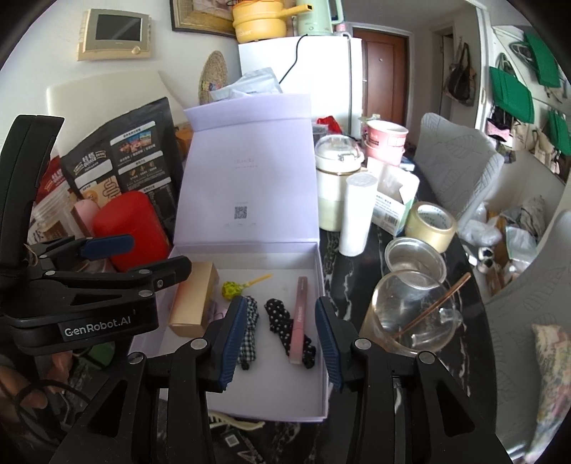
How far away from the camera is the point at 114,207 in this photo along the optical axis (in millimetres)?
247

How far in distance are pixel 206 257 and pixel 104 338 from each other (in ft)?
0.88

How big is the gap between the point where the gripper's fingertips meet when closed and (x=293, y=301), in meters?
0.17

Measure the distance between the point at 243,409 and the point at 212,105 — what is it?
1.473 feet

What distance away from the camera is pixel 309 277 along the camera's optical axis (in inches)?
12.75

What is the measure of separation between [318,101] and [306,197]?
2.299 ft

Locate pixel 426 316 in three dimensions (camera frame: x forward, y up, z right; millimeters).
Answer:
(176, -72, 145)

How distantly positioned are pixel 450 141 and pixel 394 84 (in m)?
3.26

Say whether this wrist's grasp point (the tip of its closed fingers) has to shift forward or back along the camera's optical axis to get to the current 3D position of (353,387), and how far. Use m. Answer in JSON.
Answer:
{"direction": "back", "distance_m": 0.065}

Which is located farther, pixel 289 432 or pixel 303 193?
pixel 303 193

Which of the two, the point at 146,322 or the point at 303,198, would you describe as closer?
the point at 146,322

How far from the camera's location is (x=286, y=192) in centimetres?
31.5

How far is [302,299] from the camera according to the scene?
0.28m

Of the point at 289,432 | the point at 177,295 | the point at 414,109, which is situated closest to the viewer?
the point at 289,432

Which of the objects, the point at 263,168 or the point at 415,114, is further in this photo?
the point at 415,114

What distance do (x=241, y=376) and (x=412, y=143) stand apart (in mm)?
3686

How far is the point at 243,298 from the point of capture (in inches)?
4.64

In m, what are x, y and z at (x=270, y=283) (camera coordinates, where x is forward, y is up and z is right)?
(0.323, -0.059, -0.015)

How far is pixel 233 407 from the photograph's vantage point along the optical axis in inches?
7.67

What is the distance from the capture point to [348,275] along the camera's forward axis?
32.7 cm

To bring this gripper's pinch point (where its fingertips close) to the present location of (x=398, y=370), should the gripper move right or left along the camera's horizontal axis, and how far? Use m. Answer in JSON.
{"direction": "right", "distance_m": 0.043}

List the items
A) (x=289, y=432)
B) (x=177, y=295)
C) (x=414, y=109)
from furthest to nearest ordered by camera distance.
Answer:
(x=414, y=109) → (x=177, y=295) → (x=289, y=432)

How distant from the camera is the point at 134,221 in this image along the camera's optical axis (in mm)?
243

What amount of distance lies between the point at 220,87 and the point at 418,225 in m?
0.66

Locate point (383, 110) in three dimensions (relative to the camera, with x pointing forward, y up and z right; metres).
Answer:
(2.847, 2.198, 1.686)

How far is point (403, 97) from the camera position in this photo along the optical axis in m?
2.56

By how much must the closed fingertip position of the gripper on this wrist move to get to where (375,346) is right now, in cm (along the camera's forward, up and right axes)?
(-5.5, -0.4, 3.6)
